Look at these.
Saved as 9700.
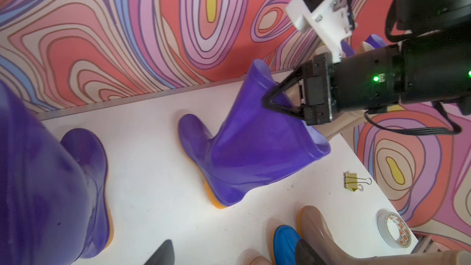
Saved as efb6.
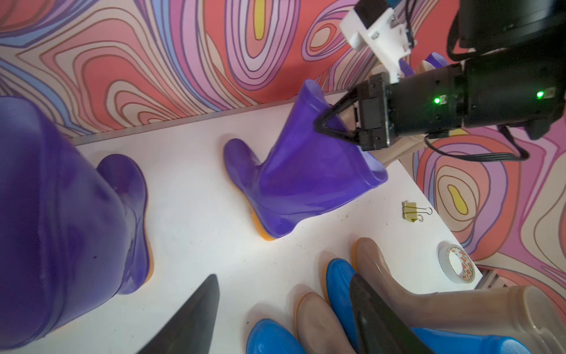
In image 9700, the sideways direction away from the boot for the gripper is right.
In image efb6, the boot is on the left.
